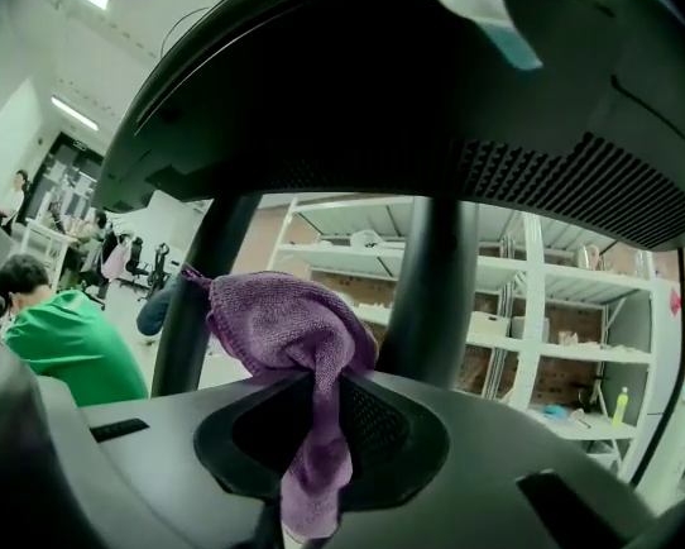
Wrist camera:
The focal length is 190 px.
Which sits in front relative to the camera, the surface at (489, 375) or the purple cloth near (291, 339)? Answer in a sentence.
Checking the surface at (489, 375) against the purple cloth near (291, 339), the one with less depth is the purple cloth near (291, 339).
What's the depth of the surface at (181, 289) in this frame? Answer in a sentence.
By my estimate, the surface at (181, 289) is 5.9 inches from the camera.
what's the real distance the purple cloth near (291, 339) to the surface at (489, 375)
Answer in a sentence.
The direct distance between the purple cloth near (291, 339) and the surface at (489, 375) works out to 66.8 inches.
Depth to the surface at (322, 263), please. Tell me briefly.
The surface at (322, 263) sits 77.6 inches from the camera.
Camera-to-surface at (158, 325) range? Tell me briefly.
The surface at (158, 325) is at a depth of 52.0 inches.
What is the depth value of the surface at (358, 324)? Tell me briefly.
The surface at (358, 324) sits 4.3 inches from the camera.
